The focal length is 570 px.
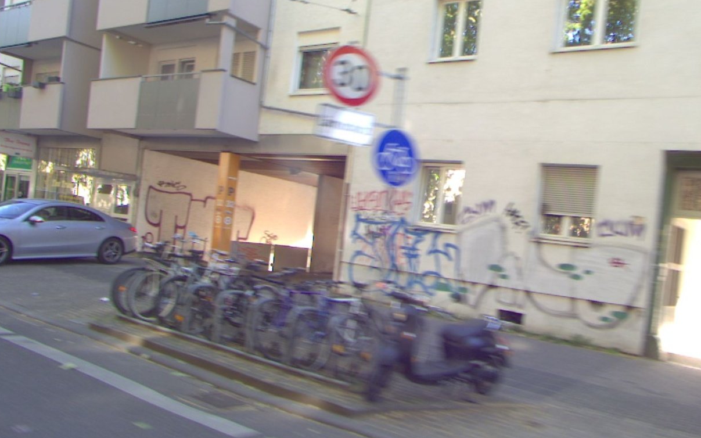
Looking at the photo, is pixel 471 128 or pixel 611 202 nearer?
pixel 611 202

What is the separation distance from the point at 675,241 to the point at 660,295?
115cm

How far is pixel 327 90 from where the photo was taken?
5.72 metres

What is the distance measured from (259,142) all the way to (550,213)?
837cm

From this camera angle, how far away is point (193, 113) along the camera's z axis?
15.2 metres

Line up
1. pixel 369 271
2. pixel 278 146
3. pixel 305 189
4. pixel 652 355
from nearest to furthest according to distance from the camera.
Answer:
pixel 652 355, pixel 369 271, pixel 278 146, pixel 305 189

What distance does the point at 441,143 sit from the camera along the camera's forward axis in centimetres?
1188

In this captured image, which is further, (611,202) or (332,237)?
(332,237)

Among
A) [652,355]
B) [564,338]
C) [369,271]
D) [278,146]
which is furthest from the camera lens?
[278,146]

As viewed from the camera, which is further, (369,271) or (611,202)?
(369,271)

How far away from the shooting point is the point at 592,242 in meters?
9.77

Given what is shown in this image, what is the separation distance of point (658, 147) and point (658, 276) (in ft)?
6.91

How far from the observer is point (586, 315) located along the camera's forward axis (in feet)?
31.7

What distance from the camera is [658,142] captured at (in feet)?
30.0

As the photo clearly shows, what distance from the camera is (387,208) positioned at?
12.7 m

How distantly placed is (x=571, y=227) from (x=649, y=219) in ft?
4.79

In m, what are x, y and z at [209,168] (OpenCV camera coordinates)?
(-4.77, -1.68, 20.99)

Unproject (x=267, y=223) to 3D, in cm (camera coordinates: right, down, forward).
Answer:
(-315, 21, 2311)

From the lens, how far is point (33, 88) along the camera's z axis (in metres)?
24.2

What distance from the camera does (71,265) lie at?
14.8m

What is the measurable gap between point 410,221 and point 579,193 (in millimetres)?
3641

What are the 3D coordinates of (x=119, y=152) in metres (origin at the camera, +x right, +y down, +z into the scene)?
(-7.36, -2.04, 20.07)

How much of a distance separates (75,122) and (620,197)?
680 inches
